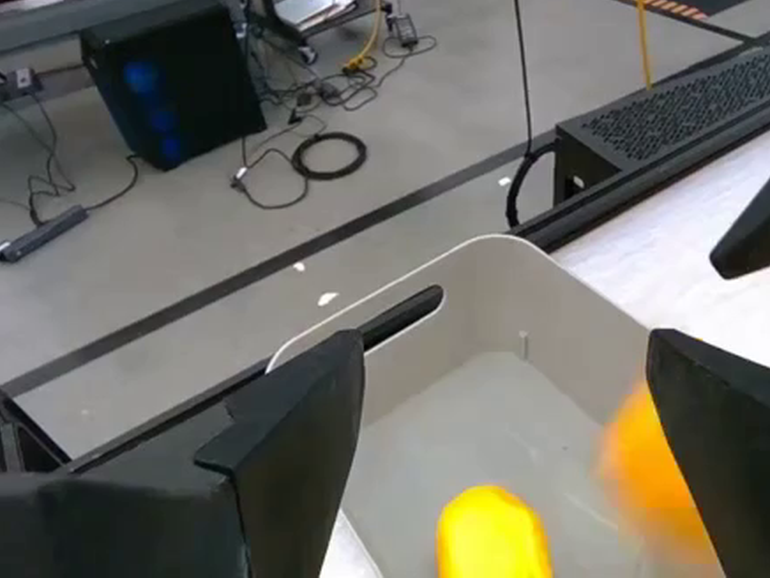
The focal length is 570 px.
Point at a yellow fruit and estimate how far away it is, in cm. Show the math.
Pixel: (490, 527)
Edges: (437, 532), (544, 532)
Size in pixels = 544 - 437 = 107 px
True size ≈ 4.2 cm
Depth = focal length * true size / size in pixels = 570 * 4.2 / 107 = 22.4 cm
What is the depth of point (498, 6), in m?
3.141
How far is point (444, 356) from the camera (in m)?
0.312
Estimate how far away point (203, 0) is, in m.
2.050
